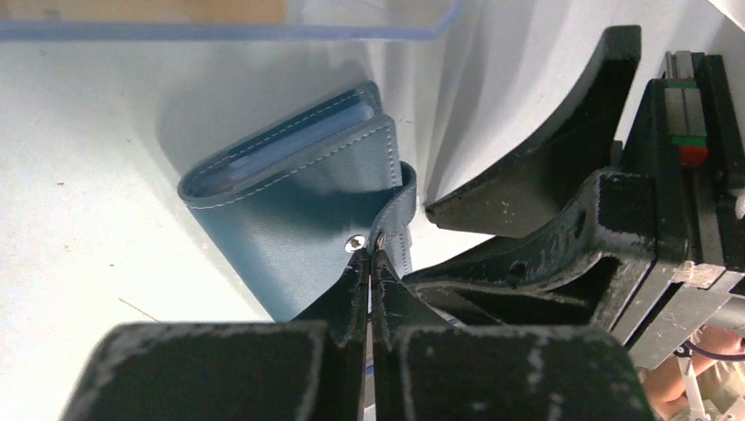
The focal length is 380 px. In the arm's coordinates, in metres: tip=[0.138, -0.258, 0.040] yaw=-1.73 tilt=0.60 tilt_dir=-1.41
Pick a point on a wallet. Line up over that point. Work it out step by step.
Wallet: at (301, 196)
Where the gripper would land: (356, 243)
Error right in the image: about -0.019 m
Error up in the image: about 0.030 m
Image right, in the arm's axes = (cos(yaw), sin(yaw)) = (cos(-1.73), sin(-1.73)) = (-0.159, -0.987)
Image up, in the arm's axes = (-sin(yaw), cos(yaw)) = (0.987, -0.159)
Move = error right * image right + error up * image up = -0.019 * (-0.159, -0.987) + 0.030 * (0.987, -0.159) = (0.033, 0.014) m
Target = tip + move = (0.138, -0.258) + (0.033, 0.014) = (0.171, -0.244) m
Length of the move = sqrt(0.033^2 + 0.014^2) = 0.036 m
Already lined up (within 0.02 m)? 0.036 >= 0.02, so no
